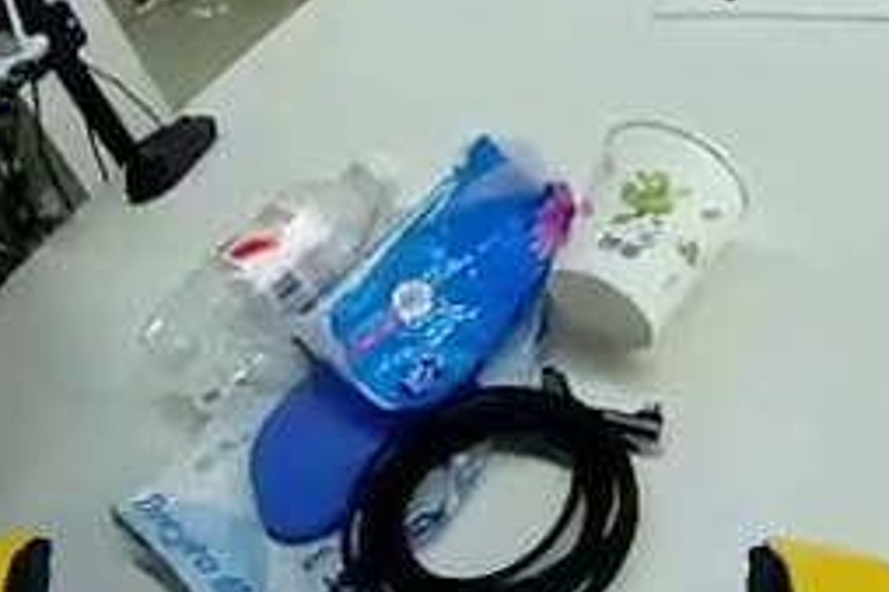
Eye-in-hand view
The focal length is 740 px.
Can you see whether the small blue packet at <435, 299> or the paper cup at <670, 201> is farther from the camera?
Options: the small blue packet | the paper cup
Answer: the small blue packet
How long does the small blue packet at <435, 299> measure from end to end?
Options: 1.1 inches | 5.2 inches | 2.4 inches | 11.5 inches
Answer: 5.2 inches
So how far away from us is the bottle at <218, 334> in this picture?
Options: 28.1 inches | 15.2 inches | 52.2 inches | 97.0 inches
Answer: 15.2 inches
